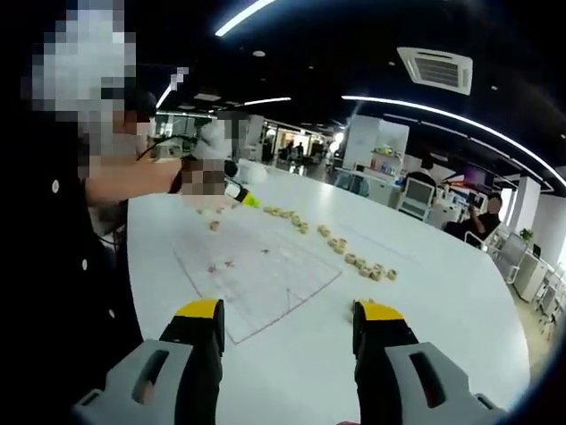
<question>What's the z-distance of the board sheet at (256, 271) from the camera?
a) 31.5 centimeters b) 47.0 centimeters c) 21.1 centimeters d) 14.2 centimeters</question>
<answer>a) 31.5 centimeters</answer>
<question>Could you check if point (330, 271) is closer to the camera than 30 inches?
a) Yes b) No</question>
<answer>a) Yes</answer>
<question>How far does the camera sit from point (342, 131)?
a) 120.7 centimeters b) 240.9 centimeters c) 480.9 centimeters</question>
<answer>c) 480.9 centimeters</answer>
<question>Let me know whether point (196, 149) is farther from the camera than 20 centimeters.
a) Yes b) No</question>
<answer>a) Yes</answer>
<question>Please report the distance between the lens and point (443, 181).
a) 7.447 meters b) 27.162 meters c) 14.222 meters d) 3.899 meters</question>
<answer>d) 3.899 meters</answer>
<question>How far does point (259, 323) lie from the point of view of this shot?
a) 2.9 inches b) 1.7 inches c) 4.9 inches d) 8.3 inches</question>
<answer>d) 8.3 inches</answer>
